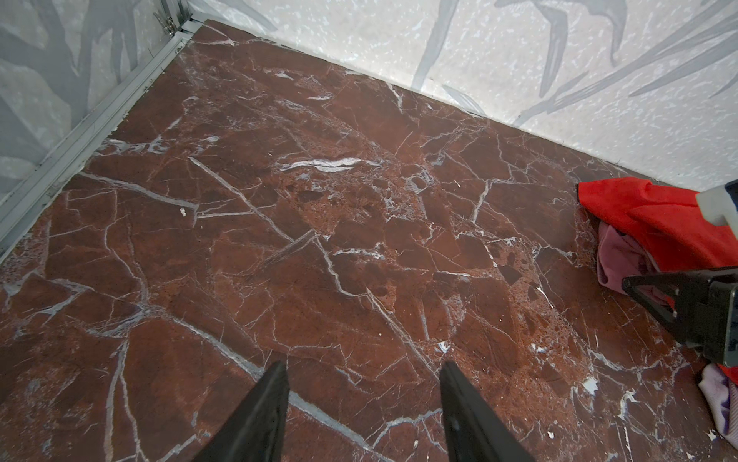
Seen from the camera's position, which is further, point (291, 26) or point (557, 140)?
point (557, 140)

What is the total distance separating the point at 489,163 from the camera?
39.5 cm

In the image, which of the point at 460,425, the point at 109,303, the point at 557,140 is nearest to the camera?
the point at 460,425

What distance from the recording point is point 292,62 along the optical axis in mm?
382

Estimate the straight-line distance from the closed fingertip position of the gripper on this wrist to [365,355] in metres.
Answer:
0.150

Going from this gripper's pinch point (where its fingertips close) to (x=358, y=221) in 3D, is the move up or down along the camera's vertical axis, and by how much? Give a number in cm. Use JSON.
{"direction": "up", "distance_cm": 5.9}

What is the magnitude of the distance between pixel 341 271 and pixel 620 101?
54.1 cm

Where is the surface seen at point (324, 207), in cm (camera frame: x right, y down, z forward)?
(-4.8, -2.3, 28.9)

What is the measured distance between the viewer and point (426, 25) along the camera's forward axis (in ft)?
1.260

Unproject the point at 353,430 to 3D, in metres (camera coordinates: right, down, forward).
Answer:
(-0.011, 0.150, 0.208)

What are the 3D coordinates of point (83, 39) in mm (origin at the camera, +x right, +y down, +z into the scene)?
(-326, -203, 295)

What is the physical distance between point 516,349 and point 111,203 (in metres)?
0.417

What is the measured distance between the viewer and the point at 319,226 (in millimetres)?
278

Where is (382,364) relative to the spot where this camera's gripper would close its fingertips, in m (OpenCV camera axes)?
(0.014, 0.063, 0.141)

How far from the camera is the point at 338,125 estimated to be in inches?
13.77

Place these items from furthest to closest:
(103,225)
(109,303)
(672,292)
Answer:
1. (672,292)
2. (103,225)
3. (109,303)

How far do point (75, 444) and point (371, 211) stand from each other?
280mm

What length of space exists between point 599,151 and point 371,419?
61.9 centimetres

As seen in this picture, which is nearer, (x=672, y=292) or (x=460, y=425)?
(x=460, y=425)

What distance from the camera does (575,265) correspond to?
347 mm

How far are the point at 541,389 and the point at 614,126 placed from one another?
474mm

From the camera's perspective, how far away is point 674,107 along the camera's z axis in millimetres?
430

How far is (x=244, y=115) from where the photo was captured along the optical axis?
0.317 metres

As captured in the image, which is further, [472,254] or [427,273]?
[472,254]

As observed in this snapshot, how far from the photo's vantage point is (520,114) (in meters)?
0.474

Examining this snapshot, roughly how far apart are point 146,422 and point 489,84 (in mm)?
571

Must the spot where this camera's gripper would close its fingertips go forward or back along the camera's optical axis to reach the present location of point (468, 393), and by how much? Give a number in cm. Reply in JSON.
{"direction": "back", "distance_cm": 1.9}
